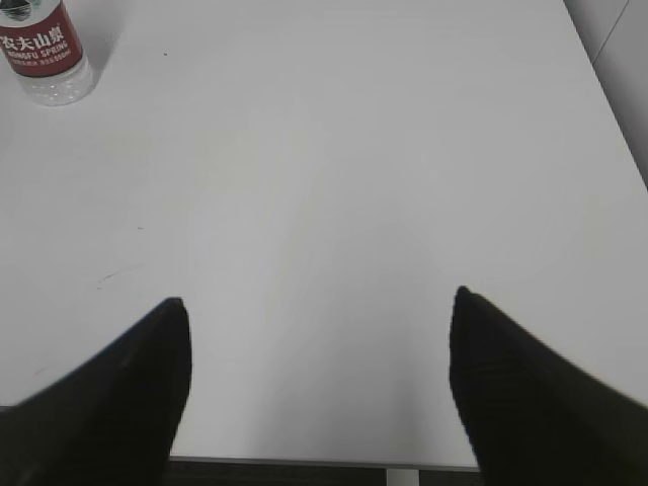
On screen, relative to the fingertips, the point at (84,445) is lower.
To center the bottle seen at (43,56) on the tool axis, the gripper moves 21.5 cm left and 3.0 cm up.
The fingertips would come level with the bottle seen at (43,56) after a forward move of 32.6 cm.
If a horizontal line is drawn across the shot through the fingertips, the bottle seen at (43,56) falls above it.
